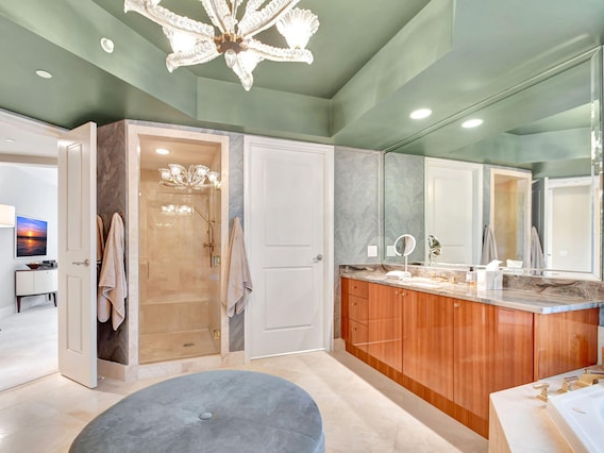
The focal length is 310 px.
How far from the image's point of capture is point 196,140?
2.86m

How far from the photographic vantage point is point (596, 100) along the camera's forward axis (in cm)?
173

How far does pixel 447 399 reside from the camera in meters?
2.04

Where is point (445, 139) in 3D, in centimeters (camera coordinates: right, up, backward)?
(127, 77, -276)

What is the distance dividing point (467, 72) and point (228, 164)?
6.63 feet

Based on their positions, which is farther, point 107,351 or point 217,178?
point 217,178

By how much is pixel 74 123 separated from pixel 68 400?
227 centimetres

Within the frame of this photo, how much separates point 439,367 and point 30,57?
10.1 feet

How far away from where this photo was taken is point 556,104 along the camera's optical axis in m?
1.94

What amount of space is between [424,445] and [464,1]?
2305mm

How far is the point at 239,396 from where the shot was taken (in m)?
1.35

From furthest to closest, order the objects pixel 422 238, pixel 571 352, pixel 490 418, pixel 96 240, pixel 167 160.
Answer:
pixel 167 160 > pixel 422 238 > pixel 96 240 > pixel 571 352 > pixel 490 418

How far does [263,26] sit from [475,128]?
1954 millimetres

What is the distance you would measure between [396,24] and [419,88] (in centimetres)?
43

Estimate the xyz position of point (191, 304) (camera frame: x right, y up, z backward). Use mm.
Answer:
(-1515, -1072, -4141)

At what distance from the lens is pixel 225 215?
289 centimetres

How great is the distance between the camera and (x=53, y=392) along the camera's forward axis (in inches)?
91.0

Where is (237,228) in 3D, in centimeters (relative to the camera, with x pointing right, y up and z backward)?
(-60, -2, -283)

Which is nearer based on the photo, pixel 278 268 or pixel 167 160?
pixel 278 268

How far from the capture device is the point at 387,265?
3359 millimetres

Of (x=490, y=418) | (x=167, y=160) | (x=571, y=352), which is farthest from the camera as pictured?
(x=167, y=160)

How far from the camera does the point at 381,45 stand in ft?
7.25

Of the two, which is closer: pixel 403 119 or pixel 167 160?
pixel 403 119
